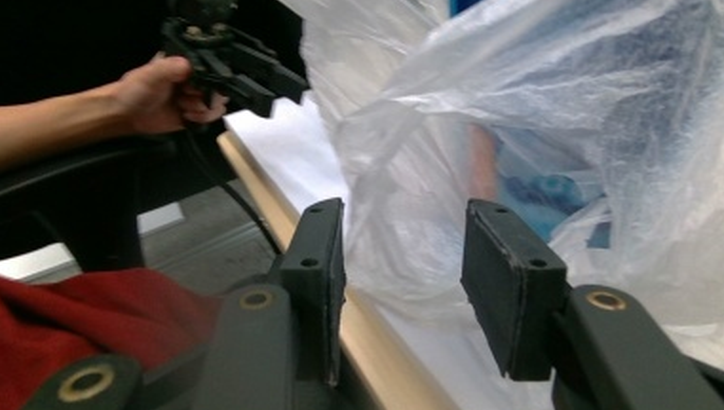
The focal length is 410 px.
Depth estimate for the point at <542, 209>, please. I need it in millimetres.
214
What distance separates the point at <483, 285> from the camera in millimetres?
96
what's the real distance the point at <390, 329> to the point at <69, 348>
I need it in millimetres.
207
